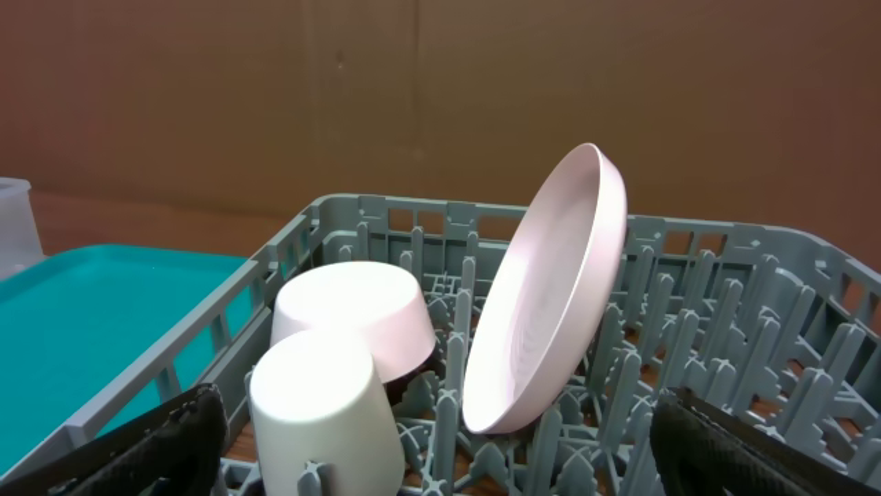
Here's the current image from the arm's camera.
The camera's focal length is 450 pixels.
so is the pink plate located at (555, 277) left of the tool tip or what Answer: no
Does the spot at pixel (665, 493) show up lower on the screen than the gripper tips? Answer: yes
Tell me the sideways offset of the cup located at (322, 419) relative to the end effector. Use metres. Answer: left 0.05 m
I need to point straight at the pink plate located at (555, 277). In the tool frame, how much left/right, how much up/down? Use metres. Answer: right 0.08 m / down 0.08 m
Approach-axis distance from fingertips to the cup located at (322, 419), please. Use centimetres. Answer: roughly 7 cm
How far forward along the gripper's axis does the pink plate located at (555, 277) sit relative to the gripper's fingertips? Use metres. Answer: roughly 0.20 m
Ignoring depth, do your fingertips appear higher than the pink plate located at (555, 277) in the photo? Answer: no
